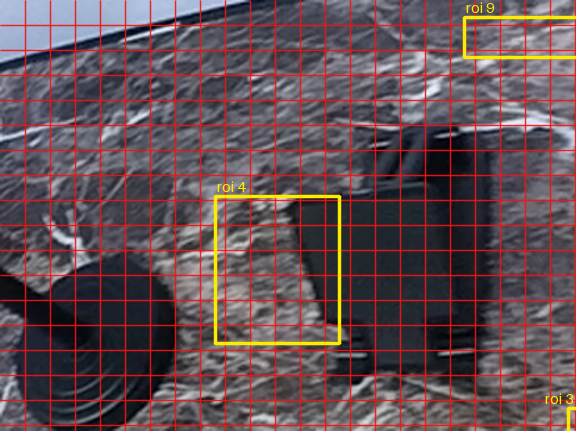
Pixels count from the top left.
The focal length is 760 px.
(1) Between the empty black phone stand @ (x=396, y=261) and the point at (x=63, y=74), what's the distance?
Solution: Approx. 41.1cm
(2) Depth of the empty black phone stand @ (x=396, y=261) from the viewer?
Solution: Approx. 32.2cm
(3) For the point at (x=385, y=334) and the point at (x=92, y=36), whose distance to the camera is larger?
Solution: The point at (x=92, y=36)
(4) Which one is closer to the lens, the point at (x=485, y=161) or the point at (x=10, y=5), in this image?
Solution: The point at (x=485, y=161)
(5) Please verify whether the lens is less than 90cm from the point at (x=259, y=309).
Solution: Yes
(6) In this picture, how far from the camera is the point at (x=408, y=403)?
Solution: Approx. 34.7cm
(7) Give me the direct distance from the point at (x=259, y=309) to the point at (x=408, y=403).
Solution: Approx. 10.3cm
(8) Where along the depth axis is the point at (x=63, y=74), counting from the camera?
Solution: Approx. 62.7cm
